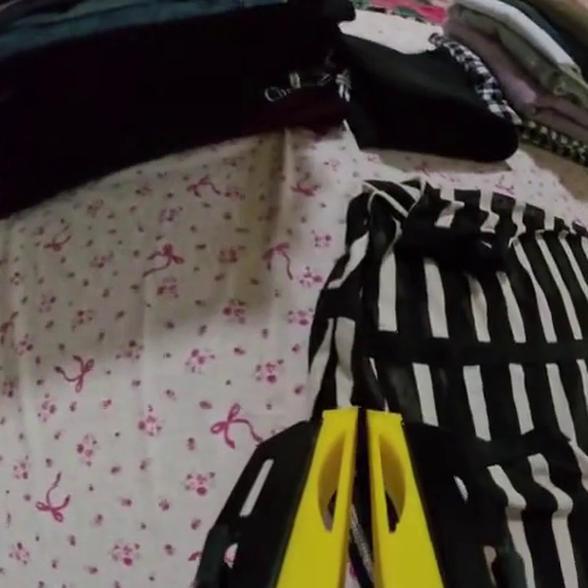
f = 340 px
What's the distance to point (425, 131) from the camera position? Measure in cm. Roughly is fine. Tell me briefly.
Relative to the camera, point (425, 131) sits at a depth of 39 centimeters.
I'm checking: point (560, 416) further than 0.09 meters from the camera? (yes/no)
Yes.
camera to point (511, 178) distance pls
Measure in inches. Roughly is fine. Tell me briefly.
The distance between the lens and point (511, 178) is 16 inches.
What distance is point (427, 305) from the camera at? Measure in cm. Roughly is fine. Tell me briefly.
In this image, the depth of point (427, 305) is roughly 29 centimeters.
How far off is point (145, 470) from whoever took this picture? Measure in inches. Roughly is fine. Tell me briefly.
The estimated depth of point (145, 470) from the camera is 8 inches.
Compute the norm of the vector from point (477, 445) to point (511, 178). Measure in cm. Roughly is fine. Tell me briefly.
The distance separating point (477, 445) and point (511, 178) is roughly 39 centimeters.
